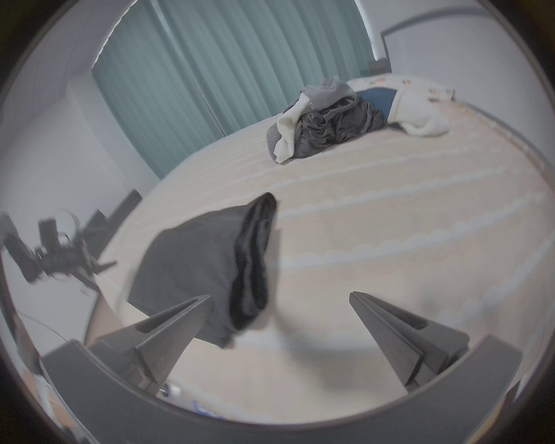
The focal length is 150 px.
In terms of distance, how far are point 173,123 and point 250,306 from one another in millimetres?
2282

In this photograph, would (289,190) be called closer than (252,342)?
No

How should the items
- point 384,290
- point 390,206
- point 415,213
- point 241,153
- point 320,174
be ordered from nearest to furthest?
point 384,290 < point 415,213 < point 390,206 < point 320,174 < point 241,153

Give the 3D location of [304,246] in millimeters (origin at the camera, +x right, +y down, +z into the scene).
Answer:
(31, 27, 163)

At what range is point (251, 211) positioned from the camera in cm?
20.4

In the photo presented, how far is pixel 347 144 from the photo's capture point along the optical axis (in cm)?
28.4

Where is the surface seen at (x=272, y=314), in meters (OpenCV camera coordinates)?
(-0.004, 0.085, 0.126)

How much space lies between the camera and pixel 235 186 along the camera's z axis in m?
0.34

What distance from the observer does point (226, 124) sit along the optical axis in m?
1.46

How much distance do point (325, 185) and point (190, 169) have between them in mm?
838

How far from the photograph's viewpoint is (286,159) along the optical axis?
1.031 feet

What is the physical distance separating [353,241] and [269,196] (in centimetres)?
13.4

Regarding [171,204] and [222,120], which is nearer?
[171,204]

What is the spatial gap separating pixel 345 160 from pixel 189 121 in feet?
6.59

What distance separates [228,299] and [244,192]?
0.22m

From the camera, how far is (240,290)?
0.461 ft

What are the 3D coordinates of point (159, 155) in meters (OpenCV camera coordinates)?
(-1.805, -1.025, 1.819)

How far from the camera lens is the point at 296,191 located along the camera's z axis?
23.6 cm

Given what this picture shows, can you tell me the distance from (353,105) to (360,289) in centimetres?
33.8

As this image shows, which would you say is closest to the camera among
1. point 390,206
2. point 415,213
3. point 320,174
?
point 415,213

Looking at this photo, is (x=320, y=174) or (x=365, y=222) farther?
(x=320, y=174)

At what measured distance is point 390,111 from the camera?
8.87 inches

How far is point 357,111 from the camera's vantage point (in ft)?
0.83
